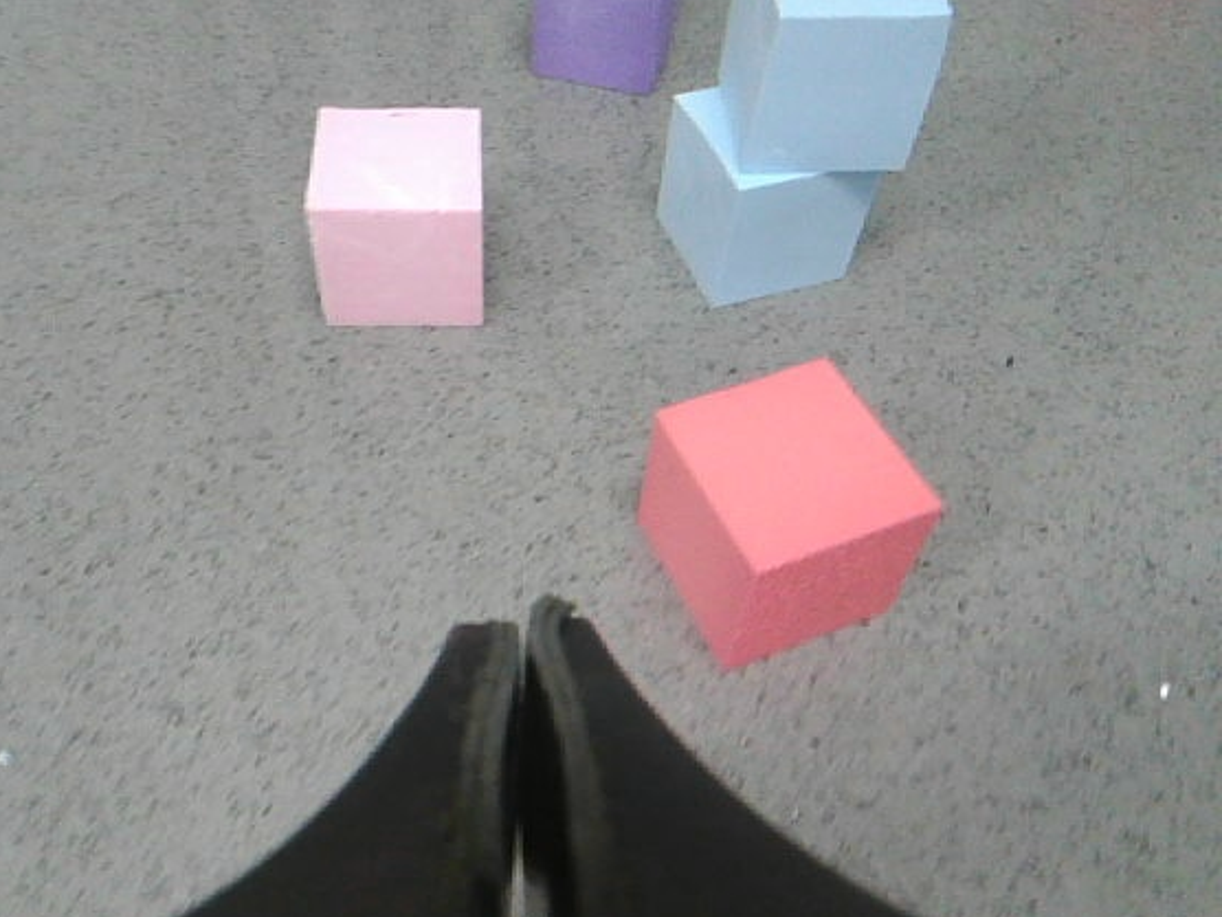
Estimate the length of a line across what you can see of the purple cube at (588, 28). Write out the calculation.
Actual size: about 6.5 cm
Edge pixels: (532, 28), (671, 28)
Size in the image = 671 - 532 = 139 px
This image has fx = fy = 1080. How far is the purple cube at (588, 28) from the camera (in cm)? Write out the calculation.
Depth = focal length * actual size / size in the image = 1080 * 6.5 / 139 = 50.5 cm
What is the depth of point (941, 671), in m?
0.34
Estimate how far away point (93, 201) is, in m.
0.47
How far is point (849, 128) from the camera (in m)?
0.38
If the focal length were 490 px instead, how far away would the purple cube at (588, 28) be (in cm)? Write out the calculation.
Depth = focal length * actual size / size in the image = 490 * 6.5 / 139 = 22.9 cm
